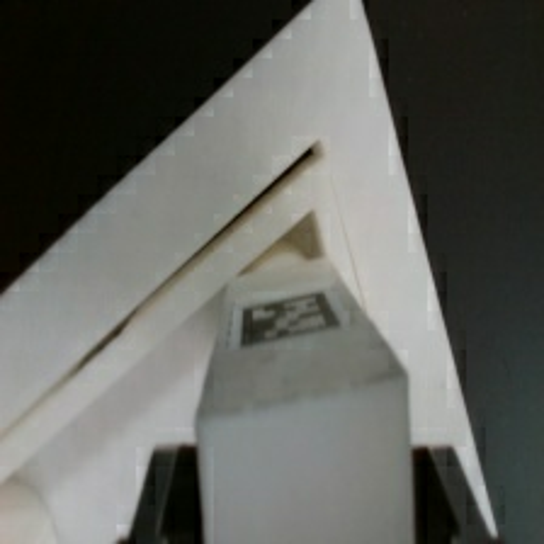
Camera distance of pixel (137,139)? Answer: 137 millimeters
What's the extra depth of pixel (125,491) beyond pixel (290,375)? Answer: 83 millimeters
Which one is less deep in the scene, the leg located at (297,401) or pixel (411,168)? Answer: the leg located at (297,401)
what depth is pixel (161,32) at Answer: 134 millimeters
